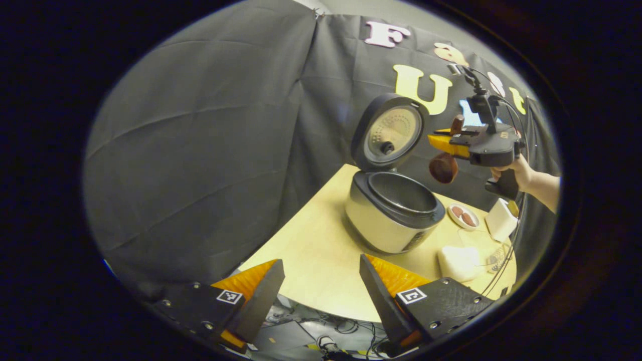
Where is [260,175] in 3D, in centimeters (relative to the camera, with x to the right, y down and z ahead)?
(-33.4, -5.5, 82.5)

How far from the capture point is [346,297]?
26.0 centimetres

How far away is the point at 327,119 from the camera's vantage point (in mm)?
882

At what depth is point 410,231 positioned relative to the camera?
0.297 m

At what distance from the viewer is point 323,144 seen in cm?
96.0

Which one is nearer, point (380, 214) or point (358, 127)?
point (380, 214)

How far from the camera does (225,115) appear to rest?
521 millimetres

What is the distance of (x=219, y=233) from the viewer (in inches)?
26.96

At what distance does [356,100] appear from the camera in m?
0.782

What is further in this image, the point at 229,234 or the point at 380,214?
the point at 229,234

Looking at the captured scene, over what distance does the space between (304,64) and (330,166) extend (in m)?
0.797

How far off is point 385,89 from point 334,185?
26.76 inches

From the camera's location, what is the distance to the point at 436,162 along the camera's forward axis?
35.0 centimetres

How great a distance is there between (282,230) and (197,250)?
589 mm

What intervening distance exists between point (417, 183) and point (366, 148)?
0.223 m

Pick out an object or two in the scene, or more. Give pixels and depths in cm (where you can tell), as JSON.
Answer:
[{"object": "wooden spoon", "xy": [444, 165], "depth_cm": 33.2}, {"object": "open rice cooker", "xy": [393, 210], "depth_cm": 32.5}, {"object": "small plate", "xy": [464, 216]}, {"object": "lid", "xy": [390, 131], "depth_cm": 40.7}, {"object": "table", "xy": [321, 255], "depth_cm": 36.9}]

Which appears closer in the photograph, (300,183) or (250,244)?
(250,244)

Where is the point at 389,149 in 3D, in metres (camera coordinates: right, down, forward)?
(0.205, -0.121, 0.446)
